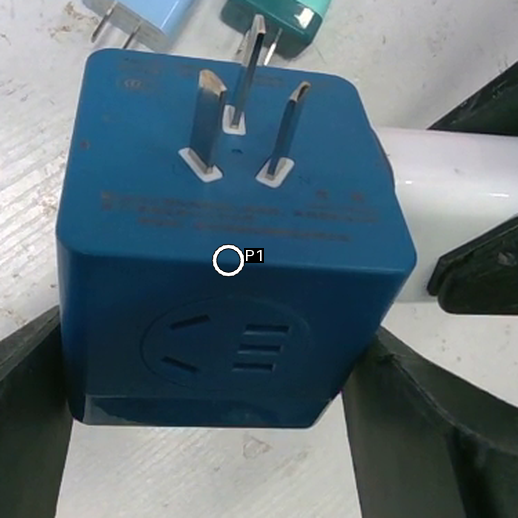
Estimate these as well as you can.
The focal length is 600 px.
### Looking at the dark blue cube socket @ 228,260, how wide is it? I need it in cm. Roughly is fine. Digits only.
6

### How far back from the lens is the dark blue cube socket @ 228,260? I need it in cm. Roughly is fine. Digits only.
9

